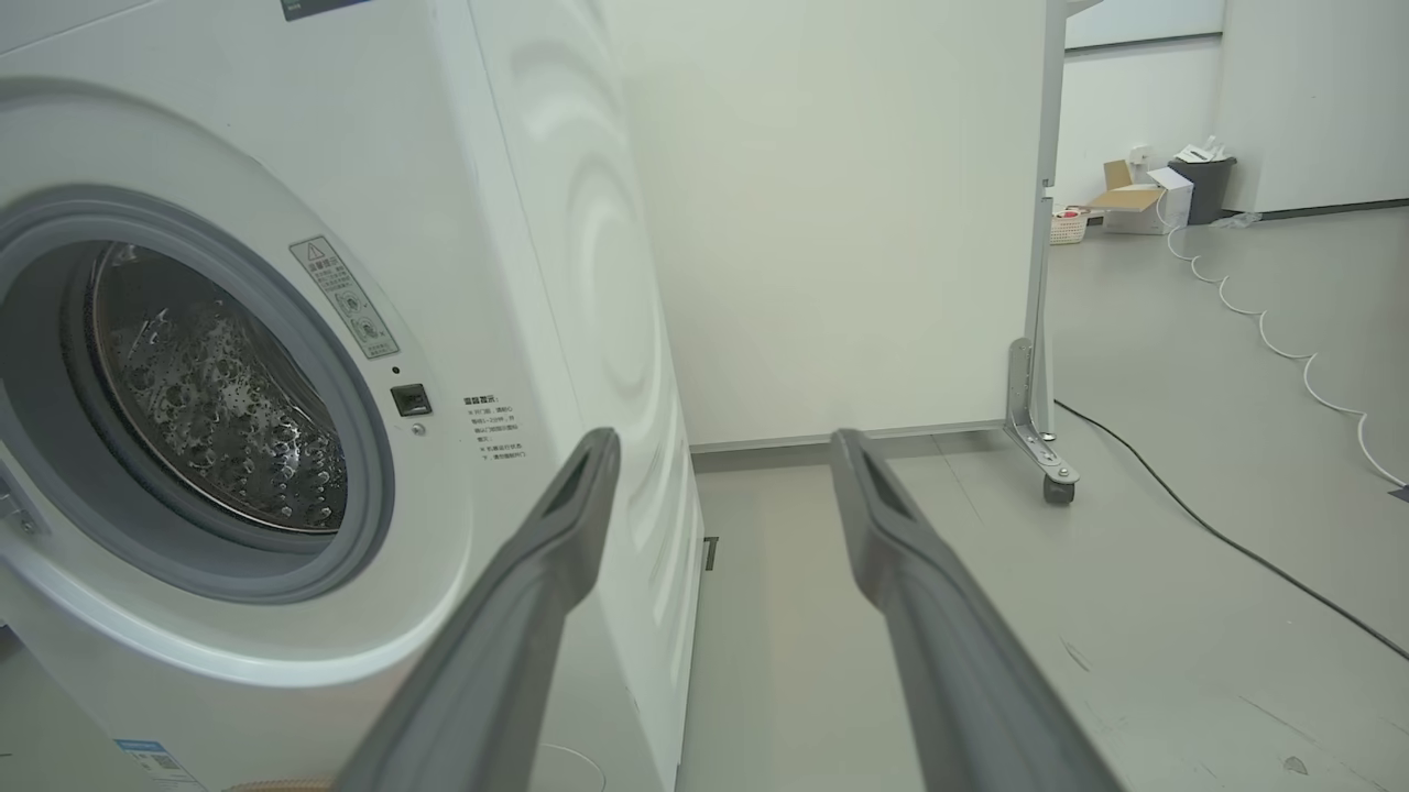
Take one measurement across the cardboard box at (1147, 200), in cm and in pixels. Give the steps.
Real span ≈ 36.5 cm
Edges: (1102, 194), (1189, 207)
Span in pixels = √((1189 - 1102)² + (207 - 194)²) = 88 px
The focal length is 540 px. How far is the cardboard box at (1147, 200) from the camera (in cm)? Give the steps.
Distance from the camera = focal length · real span / span in pixels = 540 · 36.5 / 88 = 224.0 cm
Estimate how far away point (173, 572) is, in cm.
43.4
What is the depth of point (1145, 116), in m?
2.465
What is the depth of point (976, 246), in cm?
76.9
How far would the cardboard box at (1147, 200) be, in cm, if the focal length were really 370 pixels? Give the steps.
Distance from the camera = focal length · real span / span in pixels = 370 · 36.5 / 88 = 153.5 cm
